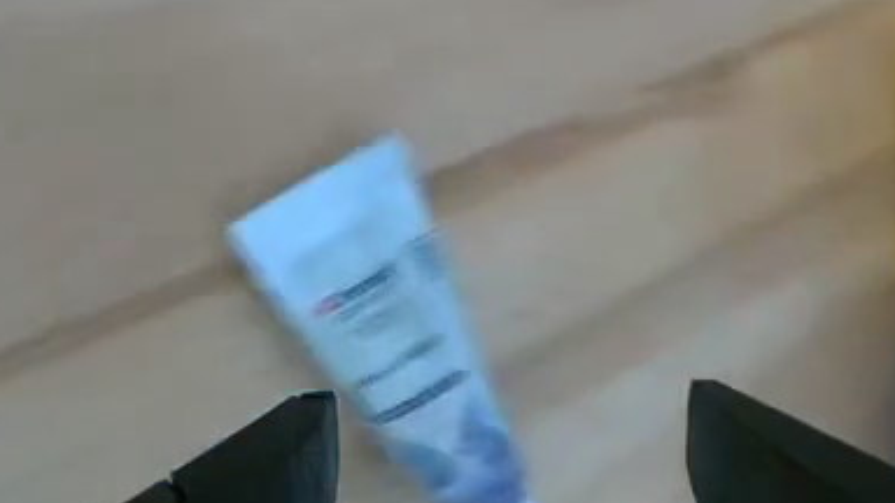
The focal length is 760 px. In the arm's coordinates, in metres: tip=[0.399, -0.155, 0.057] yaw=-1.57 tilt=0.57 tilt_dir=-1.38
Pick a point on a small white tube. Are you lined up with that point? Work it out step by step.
Small white tube: pixel (383, 343)
Going straight down, the gripper lands at: (368, 327)
Gap right in the image ≈ 0.003 m
Gap up in the image ≈ -0.004 m
Image right, in the arm's axes = (cos(yaw), sin(yaw)) = (cos(-1.57), sin(-1.57)) = (0.001, -1.000)
Image up, in the arm's axes = (-sin(yaw), cos(yaw)) = (1.000, 0.001)
Move = gap right * image right + gap up * image up = 0.003 * (0.001, -1.000) + (-0.004) * (1.000, 0.001) = (-0.004, -0.003) m
New position = tip + move = (0.399, -0.155) + (-0.004, -0.003) = (0.395, -0.158) m
Length of the move = sqrt((-0.004)^2 + (-0.003)^2) = 0.005 m
Lined up (within 0.02 m)? 0.005 < 0.02, so yes
